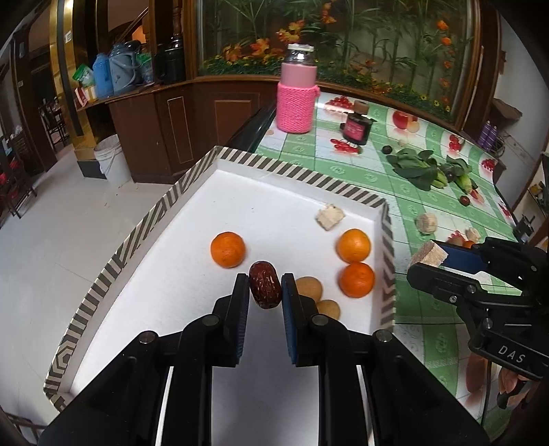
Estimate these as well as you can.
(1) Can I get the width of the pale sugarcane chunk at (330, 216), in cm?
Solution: 2.8 cm
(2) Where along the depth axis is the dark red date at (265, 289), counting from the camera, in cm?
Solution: 11.0 cm
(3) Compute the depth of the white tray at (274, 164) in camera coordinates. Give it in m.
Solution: 0.242 m
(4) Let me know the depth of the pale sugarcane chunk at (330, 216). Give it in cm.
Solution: 21.1 cm
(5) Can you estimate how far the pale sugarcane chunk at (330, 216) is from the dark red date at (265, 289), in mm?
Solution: 129 mm
